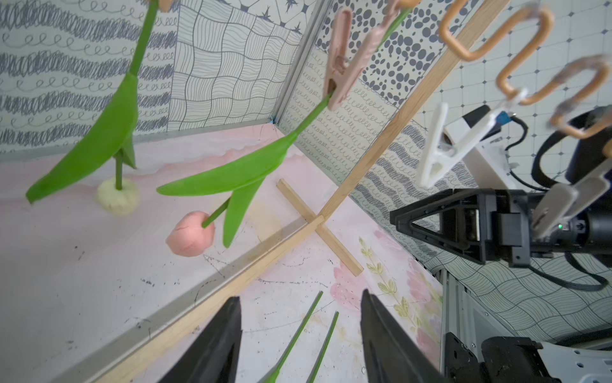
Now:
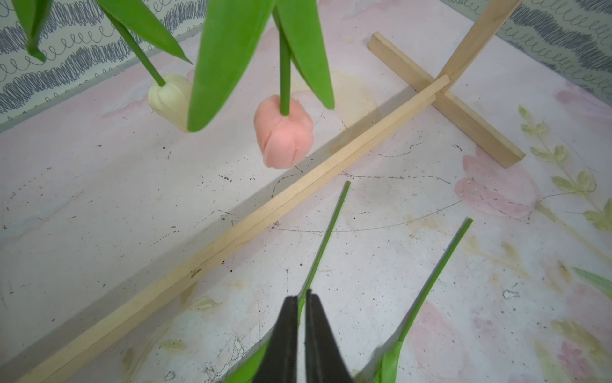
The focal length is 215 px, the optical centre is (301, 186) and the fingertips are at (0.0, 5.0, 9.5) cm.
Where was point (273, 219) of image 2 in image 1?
[197, 323]
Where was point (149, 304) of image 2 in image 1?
out of view
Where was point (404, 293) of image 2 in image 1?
[300, 382]
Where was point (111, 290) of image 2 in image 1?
out of view
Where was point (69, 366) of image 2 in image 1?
out of view
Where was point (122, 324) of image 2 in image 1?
out of view
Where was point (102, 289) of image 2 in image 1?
out of view
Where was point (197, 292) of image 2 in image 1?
out of view
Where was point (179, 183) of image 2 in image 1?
[90, 287]
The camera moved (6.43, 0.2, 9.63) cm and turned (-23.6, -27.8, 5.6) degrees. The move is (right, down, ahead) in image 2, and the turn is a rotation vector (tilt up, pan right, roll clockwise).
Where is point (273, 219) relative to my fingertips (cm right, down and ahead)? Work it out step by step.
Same point in image 1: (197, 323)
Lens distortion: small
Without the rotation = (197, 323) rotated by (23.6, 27.8, -5.6) degrees = (322, 215)
Disparity in x = 322 - 273 = 49 px
Pixels from centre = 322 - 301 = 21 px
Depth = (focal length * move right - pixels from centre * move ahead) / disparity = (215 * 6.43 - 21 * 9.63) / 49 = (1382.45 - 202.23) / 49 = 1180.22 / 49 = 24.1 cm
Right of the camera ≈ -3.2 cm
Down from the camera ≈ 3.4 cm
Offset = (right, down, depth) - fingertips = (-3.2, 3.4, 24.1) - (0.0, 5.0, 9.5) = (-3.2, -1.6, 14.6) cm
Between the fingers? no
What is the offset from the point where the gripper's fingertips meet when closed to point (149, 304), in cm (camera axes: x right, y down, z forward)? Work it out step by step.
Same point in image 1: out of view, so can't triangulate
Depth ≈ 19.3 cm
Right of the camera ≈ -13.7 cm
Down from the camera ≈ 10.0 cm
Offset = (right, down, depth) - fingertips = (-13.7, 10.0, 19.3) - (0.0, 5.0, 9.5) = (-13.7, 5.0, 9.8) cm
Between the fingers? no
